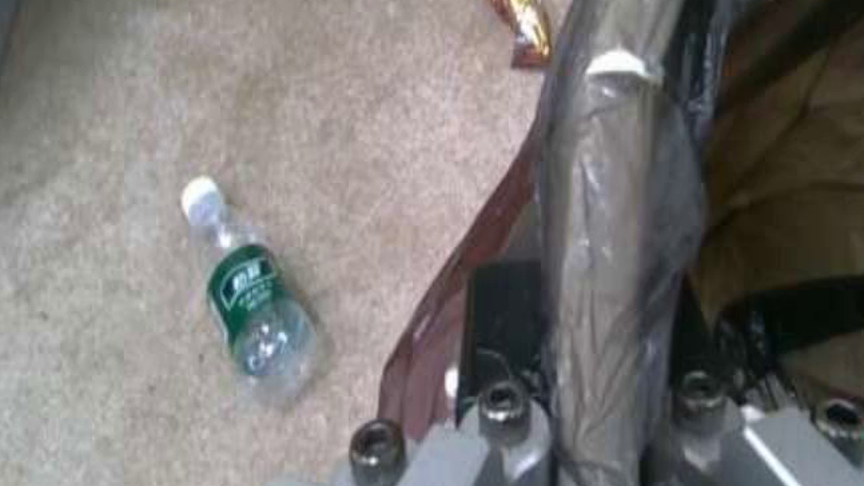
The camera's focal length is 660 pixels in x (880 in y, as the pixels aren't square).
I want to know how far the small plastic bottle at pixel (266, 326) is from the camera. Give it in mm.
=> About 527 mm.
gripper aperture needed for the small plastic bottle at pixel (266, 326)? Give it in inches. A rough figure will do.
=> Probably around 2 in.
